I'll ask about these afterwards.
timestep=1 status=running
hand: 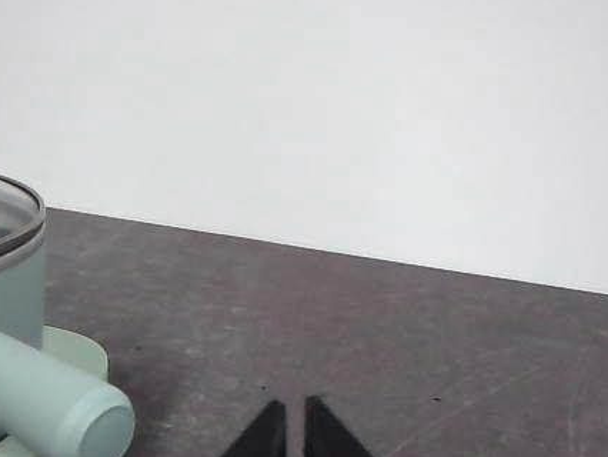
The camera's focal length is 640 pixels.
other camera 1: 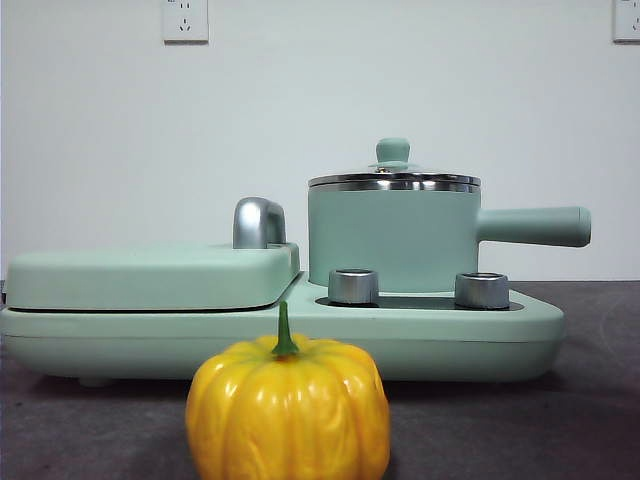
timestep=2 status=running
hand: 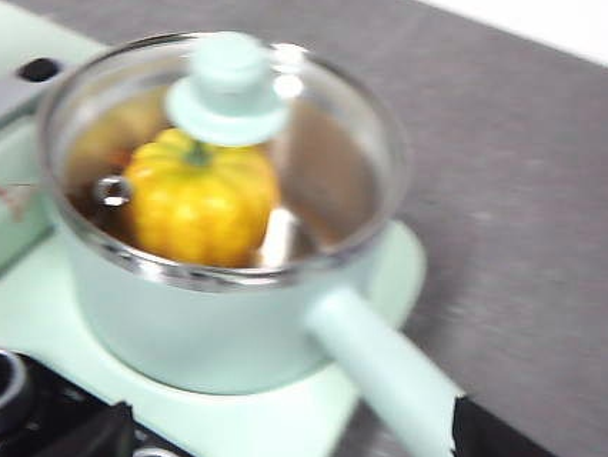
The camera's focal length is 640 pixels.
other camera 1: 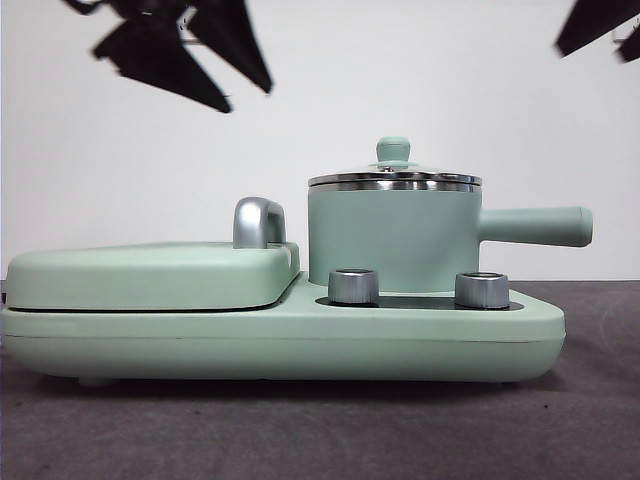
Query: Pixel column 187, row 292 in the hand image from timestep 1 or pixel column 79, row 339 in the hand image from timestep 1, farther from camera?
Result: Pixel column 187, row 292 in the hand image from timestep 1
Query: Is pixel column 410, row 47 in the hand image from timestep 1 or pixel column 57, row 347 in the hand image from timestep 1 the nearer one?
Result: Pixel column 57, row 347 in the hand image from timestep 1
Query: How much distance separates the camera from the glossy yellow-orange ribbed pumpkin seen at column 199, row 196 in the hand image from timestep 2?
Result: 31.3 cm
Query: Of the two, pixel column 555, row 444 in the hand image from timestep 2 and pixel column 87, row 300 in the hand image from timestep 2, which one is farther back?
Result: Pixel column 555, row 444 in the hand image from timestep 2
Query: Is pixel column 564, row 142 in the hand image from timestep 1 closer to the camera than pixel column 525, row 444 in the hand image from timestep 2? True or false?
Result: False
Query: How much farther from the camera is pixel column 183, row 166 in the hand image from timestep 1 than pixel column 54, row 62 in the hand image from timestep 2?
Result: 41.2 cm
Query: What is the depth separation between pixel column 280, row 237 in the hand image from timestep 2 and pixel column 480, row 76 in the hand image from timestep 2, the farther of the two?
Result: 25.7 cm
